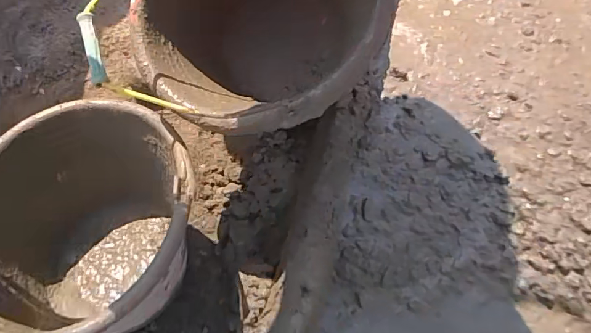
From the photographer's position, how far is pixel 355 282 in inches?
29.52

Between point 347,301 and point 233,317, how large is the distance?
0.200 metres

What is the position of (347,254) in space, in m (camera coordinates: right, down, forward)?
(0.078, 0.142, 0.748)

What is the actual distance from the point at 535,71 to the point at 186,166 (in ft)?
2.352

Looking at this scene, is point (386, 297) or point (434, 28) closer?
point (386, 297)

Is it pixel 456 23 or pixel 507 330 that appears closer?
pixel 507 330

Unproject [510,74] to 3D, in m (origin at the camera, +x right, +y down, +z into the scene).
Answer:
(0.400, -0.179, 0.878)

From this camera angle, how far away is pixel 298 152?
2.458 ft

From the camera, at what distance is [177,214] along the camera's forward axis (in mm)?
465

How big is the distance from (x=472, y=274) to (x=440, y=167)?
0.183 meters

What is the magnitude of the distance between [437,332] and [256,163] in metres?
0.397

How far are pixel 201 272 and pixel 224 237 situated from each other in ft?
0.212

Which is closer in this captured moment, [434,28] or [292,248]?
[292,248]

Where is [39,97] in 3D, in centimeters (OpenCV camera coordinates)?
(-48.6, -13.0, 74.2)

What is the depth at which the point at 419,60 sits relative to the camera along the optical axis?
0.871m

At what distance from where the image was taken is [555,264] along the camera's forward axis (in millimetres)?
814

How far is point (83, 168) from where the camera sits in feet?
2.065

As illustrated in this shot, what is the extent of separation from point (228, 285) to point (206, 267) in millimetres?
50

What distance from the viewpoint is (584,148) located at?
0.841m

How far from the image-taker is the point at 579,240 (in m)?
0.815

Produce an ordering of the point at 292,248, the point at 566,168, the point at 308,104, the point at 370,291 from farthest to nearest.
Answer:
1. the point at 566,168
2. the point at 370,291
3. the point at 292,248
4. the point at 308,104

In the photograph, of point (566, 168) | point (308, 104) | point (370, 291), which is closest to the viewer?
point (308, 104)

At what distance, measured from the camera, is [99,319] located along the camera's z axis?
15.86 inches
